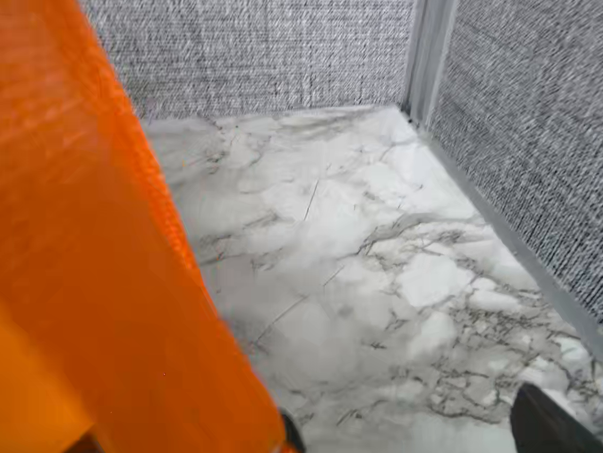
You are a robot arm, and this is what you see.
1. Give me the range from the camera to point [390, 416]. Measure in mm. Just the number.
194
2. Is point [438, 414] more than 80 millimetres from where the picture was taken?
Yes
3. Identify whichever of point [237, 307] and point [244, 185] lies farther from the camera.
point [244, 185]
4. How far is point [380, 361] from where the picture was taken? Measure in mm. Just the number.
217
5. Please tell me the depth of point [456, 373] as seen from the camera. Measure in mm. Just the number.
209
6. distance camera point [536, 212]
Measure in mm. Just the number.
332
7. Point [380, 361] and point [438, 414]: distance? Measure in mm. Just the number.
40
